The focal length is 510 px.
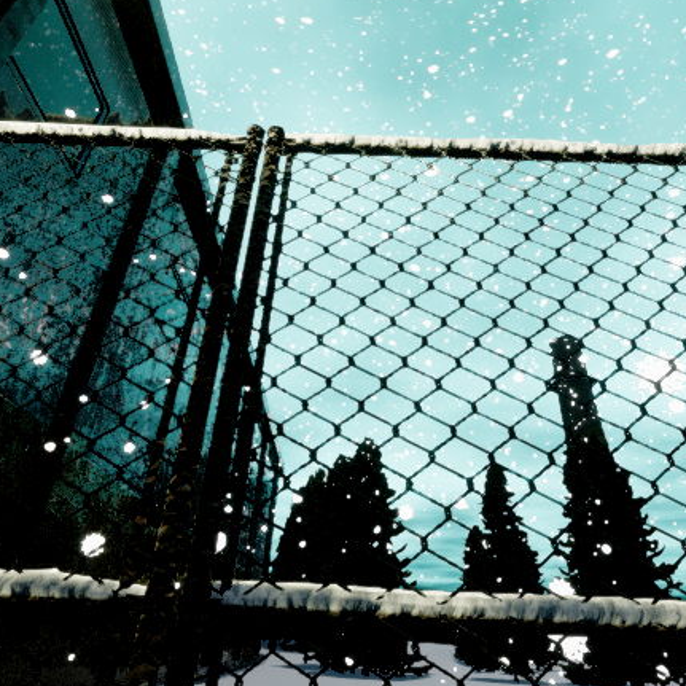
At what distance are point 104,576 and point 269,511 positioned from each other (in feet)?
118

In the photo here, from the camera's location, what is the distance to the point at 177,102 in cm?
1521

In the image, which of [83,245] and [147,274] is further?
[147,274]

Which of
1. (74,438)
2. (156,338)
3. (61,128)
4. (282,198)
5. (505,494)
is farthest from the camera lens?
(505,494)

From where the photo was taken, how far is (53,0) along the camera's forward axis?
10.5 m

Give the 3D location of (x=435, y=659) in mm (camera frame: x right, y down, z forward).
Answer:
(8957, 30502, 51628)

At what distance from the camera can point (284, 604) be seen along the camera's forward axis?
3.93ft

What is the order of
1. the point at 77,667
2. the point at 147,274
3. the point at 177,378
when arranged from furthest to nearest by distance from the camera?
the point at 147,274, the point at 77,667, the point at 177,378

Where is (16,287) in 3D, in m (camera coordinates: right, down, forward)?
(-6.39, -1.12, 9.94)

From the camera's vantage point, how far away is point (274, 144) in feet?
6.39

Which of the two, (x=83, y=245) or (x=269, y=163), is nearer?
(x=269, y=163)

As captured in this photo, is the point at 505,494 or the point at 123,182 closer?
the point at 123,182

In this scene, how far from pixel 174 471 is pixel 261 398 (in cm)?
3444

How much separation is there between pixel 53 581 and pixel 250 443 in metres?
0.53

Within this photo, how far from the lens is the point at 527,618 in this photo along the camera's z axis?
1.18m

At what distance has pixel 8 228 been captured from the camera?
376 inches

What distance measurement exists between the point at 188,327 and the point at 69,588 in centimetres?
71

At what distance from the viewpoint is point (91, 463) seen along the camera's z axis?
13.6m

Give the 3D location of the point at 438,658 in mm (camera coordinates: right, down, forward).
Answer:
(9476, 31039, 52791)

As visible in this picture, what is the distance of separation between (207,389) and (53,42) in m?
12.7

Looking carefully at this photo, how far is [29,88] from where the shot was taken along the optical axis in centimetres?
977

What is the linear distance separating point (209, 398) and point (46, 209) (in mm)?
11386

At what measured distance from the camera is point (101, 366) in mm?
12628
